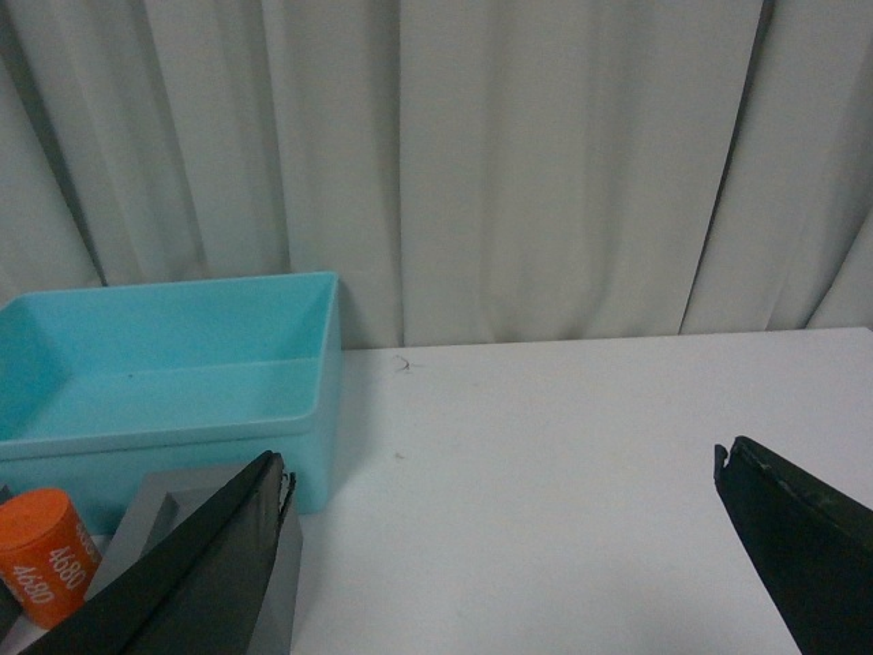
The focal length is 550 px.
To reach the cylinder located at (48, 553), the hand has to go left.
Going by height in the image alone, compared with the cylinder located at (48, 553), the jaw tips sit higher.
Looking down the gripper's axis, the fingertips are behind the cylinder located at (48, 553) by 132 mm.
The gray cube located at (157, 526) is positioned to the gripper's left.
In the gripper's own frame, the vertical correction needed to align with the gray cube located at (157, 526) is 188 mm down.
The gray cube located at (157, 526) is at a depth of 318 mm.
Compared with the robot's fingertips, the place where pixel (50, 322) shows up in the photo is higher.
